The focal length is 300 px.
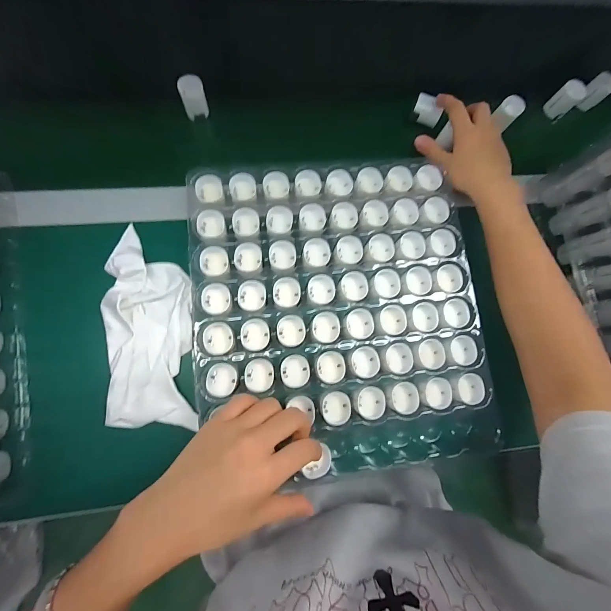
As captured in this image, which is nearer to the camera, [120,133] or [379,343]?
[379,343]

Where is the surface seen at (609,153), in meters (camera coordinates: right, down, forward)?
(0.316, -0.158, 0.313)

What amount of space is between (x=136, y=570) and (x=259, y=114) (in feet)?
2.341

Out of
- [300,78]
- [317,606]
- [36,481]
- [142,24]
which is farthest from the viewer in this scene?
[300,78]

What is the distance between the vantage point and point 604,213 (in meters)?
0.321

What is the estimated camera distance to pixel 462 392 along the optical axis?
1.072 ft

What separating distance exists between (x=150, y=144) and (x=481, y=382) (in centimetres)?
64.6

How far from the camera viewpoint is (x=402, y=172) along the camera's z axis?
0.351m

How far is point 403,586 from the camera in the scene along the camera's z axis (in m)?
0.243

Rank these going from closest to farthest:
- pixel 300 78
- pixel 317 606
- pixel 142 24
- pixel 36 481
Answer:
1. pixel 317 606
2. pixel 36 481
3. pixel 142 24
4. pixel 300 78

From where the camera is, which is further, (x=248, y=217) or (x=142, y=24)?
(x=142, y=24)

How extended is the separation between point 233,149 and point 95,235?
37.3cm

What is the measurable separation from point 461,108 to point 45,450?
1.960ft

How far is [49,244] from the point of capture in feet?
1.095

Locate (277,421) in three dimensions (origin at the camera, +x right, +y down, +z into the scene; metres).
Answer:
(-0.022, 0.093, 0.241)

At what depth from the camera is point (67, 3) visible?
0.432 m

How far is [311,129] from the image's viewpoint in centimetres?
63.7

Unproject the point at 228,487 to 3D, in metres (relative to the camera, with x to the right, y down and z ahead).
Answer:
(-0.051, 0.121, 0.200)

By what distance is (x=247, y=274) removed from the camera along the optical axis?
313 millimetres

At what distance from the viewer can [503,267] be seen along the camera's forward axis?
320mm

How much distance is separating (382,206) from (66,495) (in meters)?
0.461

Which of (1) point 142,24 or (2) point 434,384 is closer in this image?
(2) point 434,384

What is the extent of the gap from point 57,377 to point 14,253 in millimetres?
140
